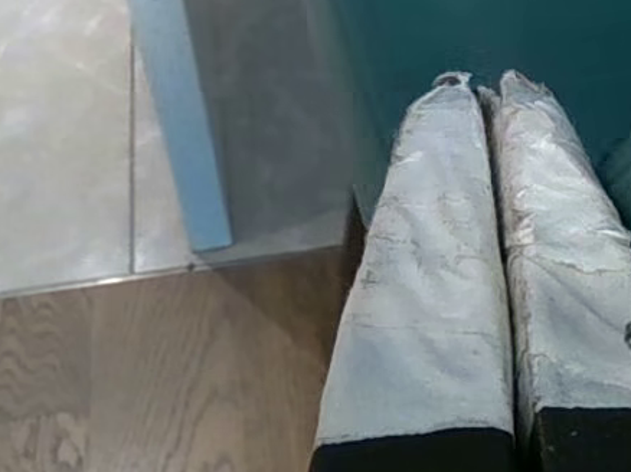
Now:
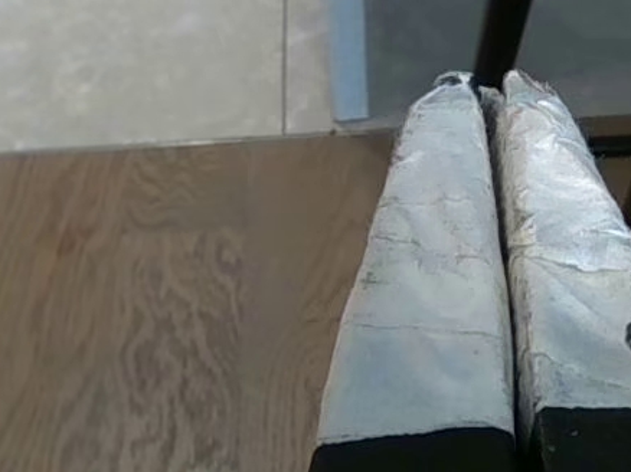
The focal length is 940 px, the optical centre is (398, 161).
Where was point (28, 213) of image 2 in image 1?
out of view
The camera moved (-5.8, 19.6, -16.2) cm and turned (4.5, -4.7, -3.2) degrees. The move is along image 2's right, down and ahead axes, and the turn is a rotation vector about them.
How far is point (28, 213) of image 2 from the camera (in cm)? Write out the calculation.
Match in image 1: out of view, so can't triangulate
Depth: about 98.0 cm
